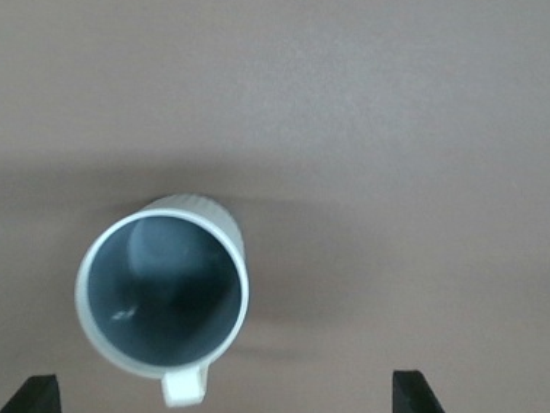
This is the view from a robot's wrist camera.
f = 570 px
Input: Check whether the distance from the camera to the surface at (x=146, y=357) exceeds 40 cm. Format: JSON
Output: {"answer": false}
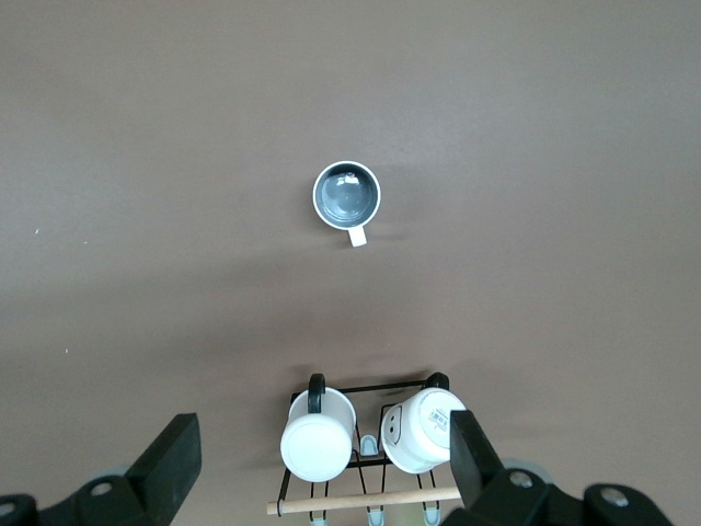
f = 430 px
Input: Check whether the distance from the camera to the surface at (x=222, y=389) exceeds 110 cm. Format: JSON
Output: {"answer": false}
